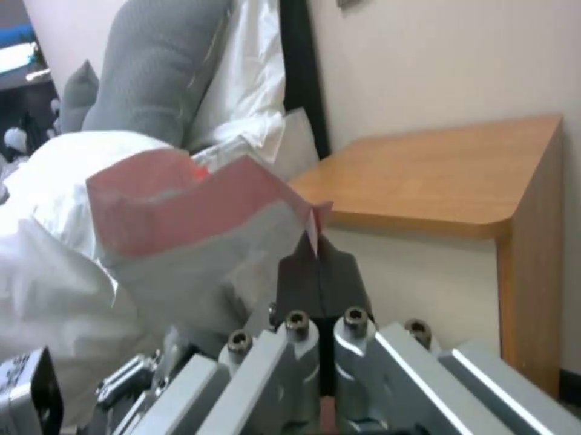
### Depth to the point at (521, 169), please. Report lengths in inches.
That's 13.4in.

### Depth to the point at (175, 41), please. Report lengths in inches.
That's 24.2in.

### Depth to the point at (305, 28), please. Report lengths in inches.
That's 28.7in.

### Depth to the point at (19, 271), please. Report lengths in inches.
That's 14.3in.

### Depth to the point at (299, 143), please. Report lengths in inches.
That's 28.7in.

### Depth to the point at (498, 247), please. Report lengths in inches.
That's 11.2in.

